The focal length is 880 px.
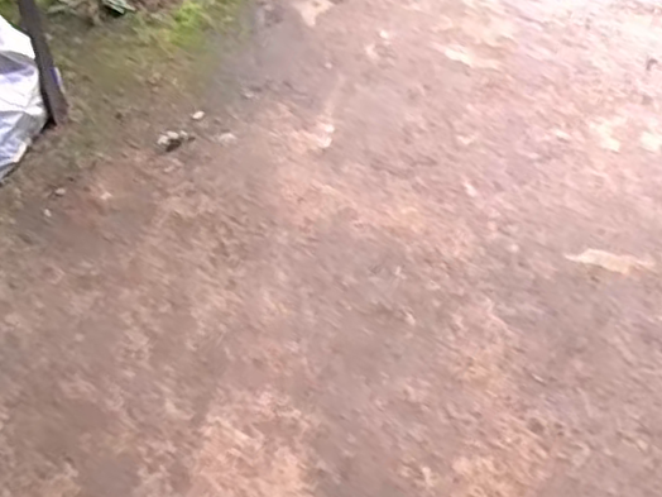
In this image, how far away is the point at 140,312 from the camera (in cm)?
107.4

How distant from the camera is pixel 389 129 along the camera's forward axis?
131.4cm

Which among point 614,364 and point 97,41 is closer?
point 614,364

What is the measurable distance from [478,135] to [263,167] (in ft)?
1.04

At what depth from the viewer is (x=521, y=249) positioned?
3.681 feet

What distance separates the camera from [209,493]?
89.8 cm

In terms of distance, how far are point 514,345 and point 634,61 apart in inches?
24.96

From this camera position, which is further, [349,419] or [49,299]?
[49,299]

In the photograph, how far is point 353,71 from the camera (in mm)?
1432

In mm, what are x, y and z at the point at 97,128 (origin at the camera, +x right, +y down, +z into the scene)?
(-357, -184, 1341)

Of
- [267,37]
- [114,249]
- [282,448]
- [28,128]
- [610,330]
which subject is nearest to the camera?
[282,448]

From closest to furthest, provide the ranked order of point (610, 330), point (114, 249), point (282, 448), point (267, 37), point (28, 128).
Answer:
point (282, 448)
point (610, 330)
point (114, 249)
point (28, 128)
point (267, 37)

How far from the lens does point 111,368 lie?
1.01 meters

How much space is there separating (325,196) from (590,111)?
1.398ft

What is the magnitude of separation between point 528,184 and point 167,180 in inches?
19.82

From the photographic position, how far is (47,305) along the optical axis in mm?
1088

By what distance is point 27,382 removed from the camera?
3.286 ft

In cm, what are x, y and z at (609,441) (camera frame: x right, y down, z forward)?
(28.7, 19.9, 92.7)

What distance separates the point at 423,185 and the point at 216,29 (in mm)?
557

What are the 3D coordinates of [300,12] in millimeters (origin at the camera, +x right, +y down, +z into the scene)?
(-56, -427, 1580)

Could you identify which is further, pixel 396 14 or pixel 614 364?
pixel 396 14

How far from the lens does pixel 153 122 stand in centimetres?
134.0

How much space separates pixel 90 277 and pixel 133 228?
0.336 ft
